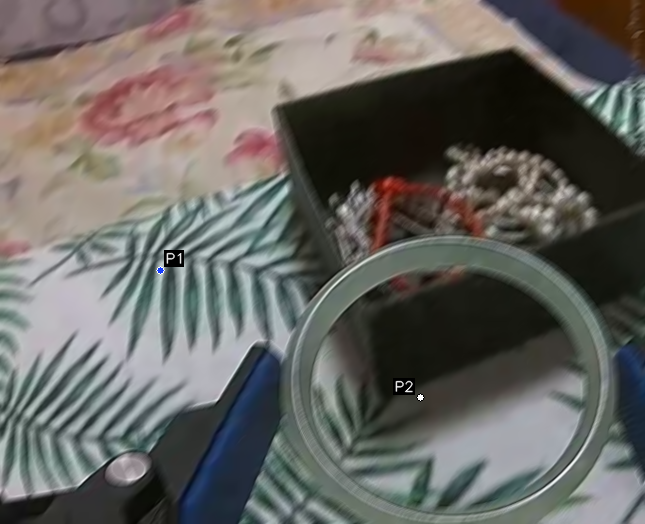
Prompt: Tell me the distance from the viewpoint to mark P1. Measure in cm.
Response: 28.1 cm

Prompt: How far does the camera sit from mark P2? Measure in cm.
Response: 21.4 cm

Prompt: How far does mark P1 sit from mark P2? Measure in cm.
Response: 14.2 cm

